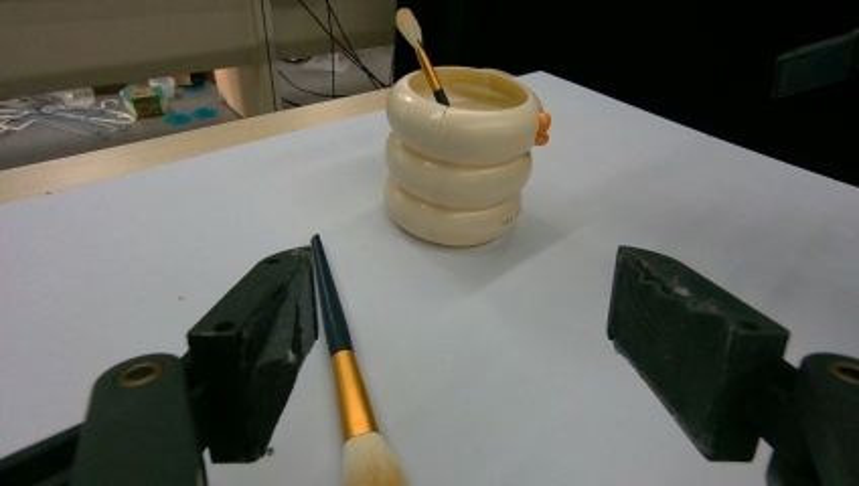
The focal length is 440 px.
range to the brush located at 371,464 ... 0.178 metres
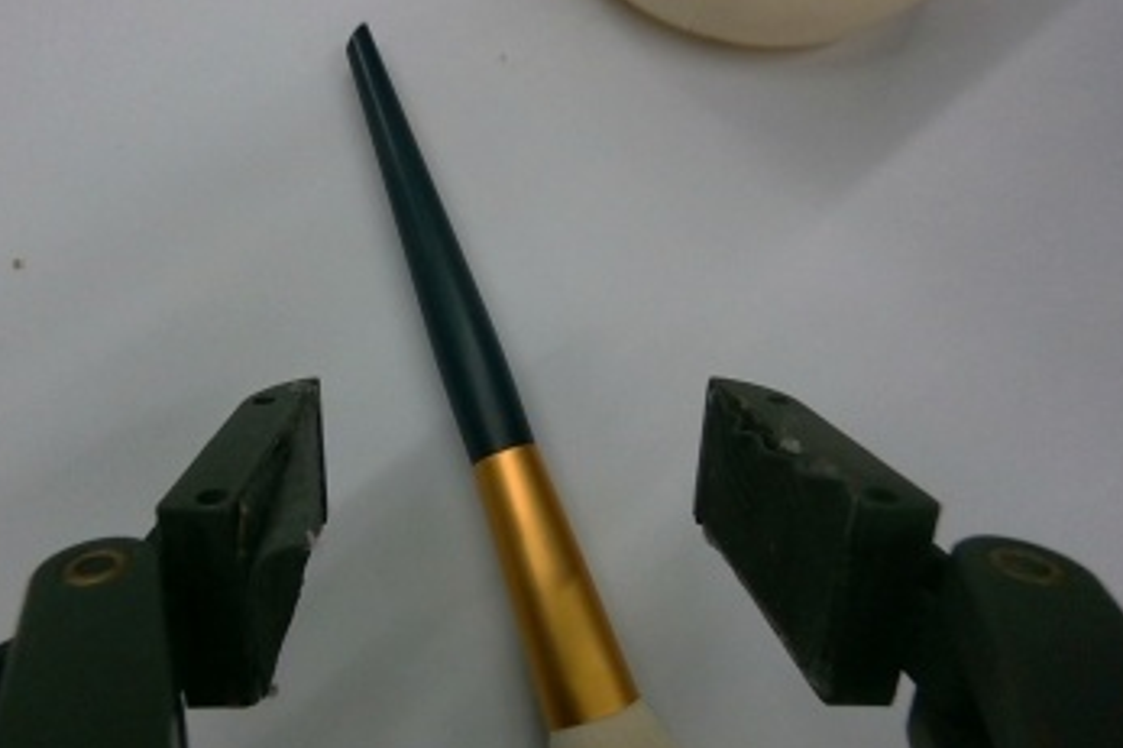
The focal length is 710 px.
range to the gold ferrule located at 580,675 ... 0.117 metres
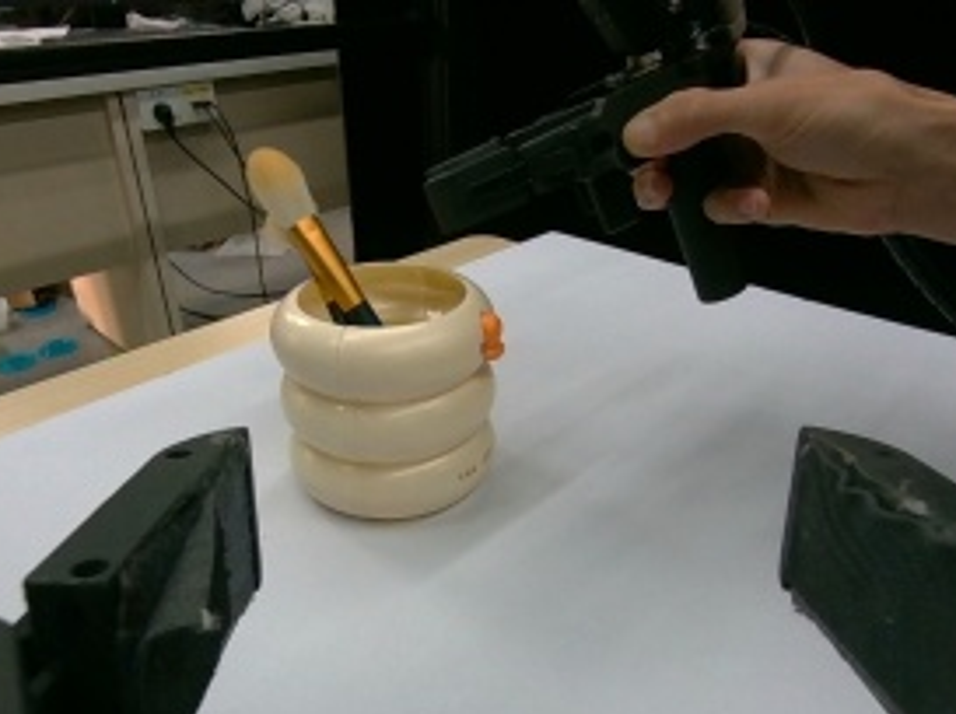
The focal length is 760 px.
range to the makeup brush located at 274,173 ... 0.333 metres
